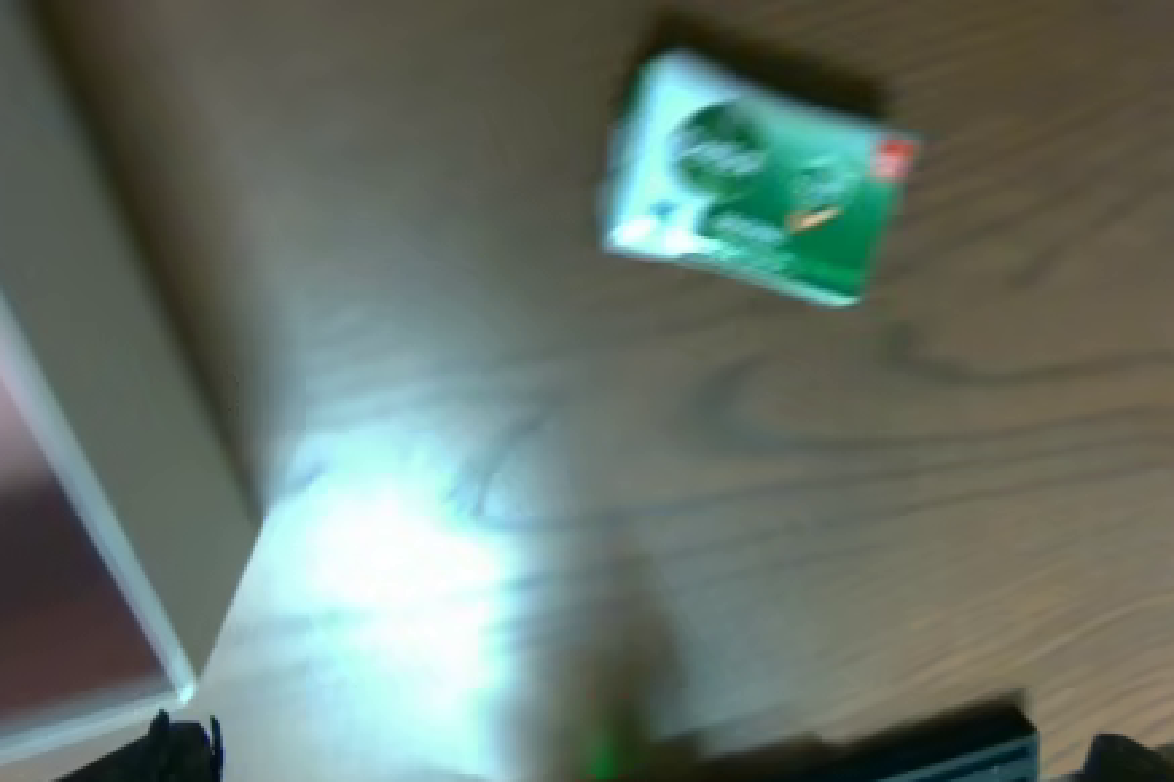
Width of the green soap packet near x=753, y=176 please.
5.3 cm.
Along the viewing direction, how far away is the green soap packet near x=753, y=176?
26.0 cm.
